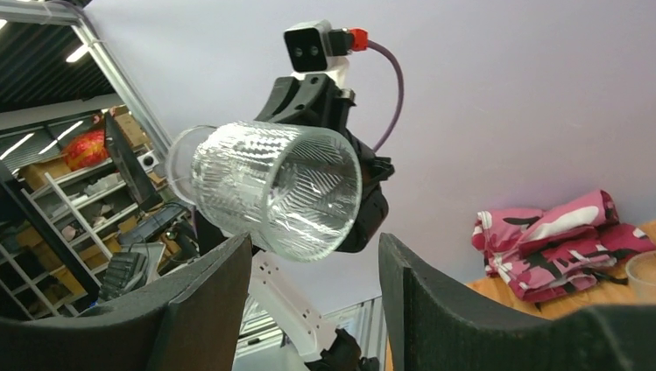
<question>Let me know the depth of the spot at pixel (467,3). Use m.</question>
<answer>approx. 0.685 metres</answer>
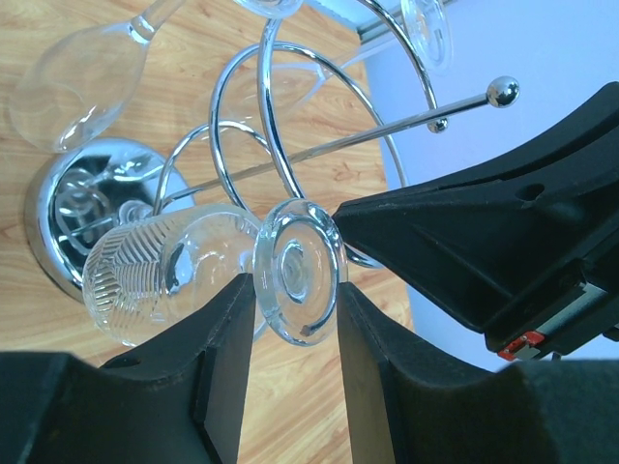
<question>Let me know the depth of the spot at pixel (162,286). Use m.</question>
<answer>approx. 0.169 metres</answer>
